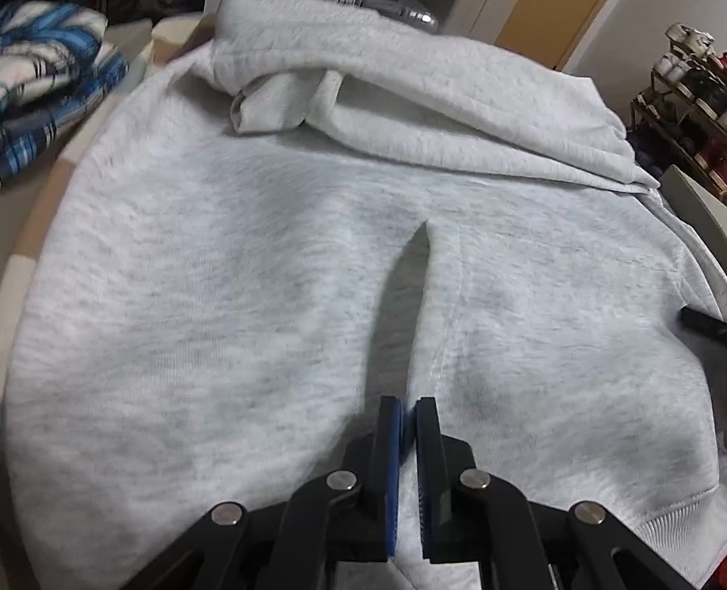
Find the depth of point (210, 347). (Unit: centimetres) 13.0cm
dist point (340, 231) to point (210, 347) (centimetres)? 7.7cm
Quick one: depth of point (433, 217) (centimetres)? 19.0cm
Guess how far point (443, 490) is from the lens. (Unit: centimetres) 7.4cm
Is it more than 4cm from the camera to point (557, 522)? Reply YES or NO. YES
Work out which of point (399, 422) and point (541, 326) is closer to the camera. point (399, 422)
